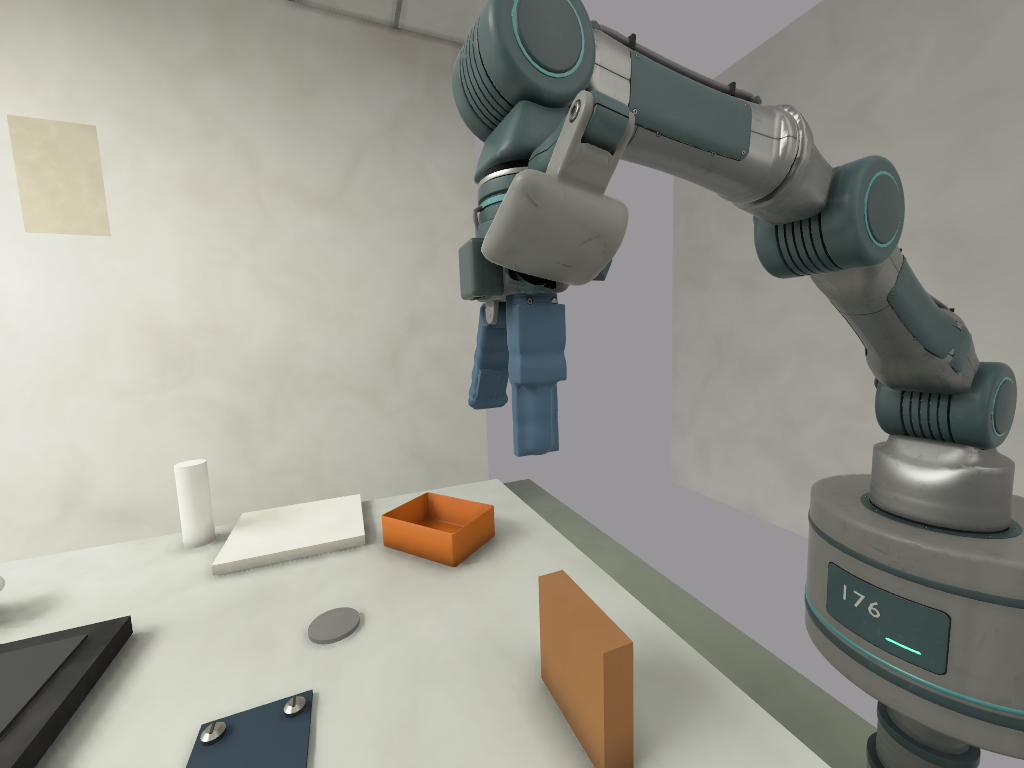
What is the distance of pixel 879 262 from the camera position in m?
0.408

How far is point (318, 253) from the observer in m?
2.303

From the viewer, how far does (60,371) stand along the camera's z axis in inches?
76.18

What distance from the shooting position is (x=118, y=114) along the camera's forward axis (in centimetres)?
193.3

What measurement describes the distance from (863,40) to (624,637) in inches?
124.33

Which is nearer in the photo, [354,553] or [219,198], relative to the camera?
[354,553]

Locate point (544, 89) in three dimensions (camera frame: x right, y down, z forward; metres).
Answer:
(0.019, -0.173, 0.241)

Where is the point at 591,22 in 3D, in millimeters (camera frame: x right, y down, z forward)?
(54, -243, 276)

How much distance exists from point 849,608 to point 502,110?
826 millimetres

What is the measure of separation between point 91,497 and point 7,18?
215.7 cm

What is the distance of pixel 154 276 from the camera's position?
80.18 inches

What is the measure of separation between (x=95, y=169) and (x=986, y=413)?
310.5 centimetres

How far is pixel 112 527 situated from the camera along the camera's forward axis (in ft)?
6.760

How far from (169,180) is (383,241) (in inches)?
40.49

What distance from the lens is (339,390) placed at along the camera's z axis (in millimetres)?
2407

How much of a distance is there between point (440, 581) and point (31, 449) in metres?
2.491

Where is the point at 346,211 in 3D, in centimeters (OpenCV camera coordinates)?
(-94.5, -98.5, 233.8)

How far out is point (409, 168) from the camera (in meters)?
2.447

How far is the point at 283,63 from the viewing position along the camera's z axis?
7.095ft

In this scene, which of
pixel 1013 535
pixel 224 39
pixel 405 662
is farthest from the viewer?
pixel 224 39

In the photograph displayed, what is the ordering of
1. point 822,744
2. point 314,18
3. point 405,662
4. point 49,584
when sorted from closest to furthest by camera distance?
point 405,662
point 49,584
point 822,744
point 314,18

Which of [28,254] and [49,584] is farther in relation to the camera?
[28,254]
